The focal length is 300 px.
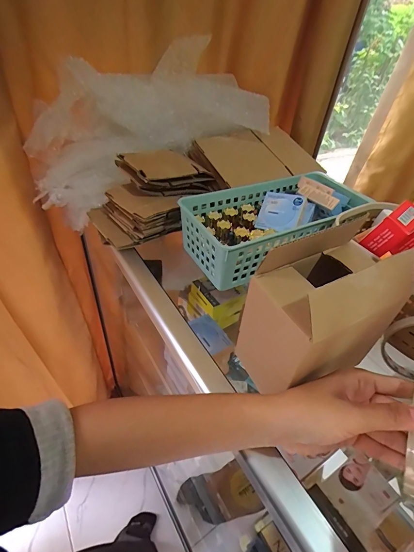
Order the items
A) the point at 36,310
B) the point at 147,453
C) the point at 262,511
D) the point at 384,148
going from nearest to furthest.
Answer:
1. the point at 147,453
2. the point at 36,310
3. the point at 384,148
4. the point at 262,511

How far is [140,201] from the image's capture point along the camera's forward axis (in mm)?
483

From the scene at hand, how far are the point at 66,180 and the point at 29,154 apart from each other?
3.42 inches

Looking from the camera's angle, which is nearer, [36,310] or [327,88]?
[327,88]

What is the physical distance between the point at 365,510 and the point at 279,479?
0.239 meters

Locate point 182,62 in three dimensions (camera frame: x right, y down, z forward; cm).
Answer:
(-4.2, -36.6, 51.9)

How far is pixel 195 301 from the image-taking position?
654mm

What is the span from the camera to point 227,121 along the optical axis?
562mm

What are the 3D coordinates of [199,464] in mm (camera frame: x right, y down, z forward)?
(-28, 691, 1108)

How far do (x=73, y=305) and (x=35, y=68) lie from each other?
0.533 meters

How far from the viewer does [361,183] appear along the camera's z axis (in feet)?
3.288

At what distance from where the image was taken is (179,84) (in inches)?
20.64

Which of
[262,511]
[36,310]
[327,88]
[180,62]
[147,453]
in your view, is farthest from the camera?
[262,511]

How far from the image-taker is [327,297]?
0.220 meters

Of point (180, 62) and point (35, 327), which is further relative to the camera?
point (35, 327)

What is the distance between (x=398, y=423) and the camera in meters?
0.220

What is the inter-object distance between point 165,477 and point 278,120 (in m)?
1.206

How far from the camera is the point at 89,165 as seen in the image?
532 millimetres

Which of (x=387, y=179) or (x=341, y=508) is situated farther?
(x=387, y=179)

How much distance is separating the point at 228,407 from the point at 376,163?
977 mm

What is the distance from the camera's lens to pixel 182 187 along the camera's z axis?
50.0cm

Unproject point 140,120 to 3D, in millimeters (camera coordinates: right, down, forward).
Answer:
(-120, -284, 551)

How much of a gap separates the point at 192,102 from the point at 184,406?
0.498m
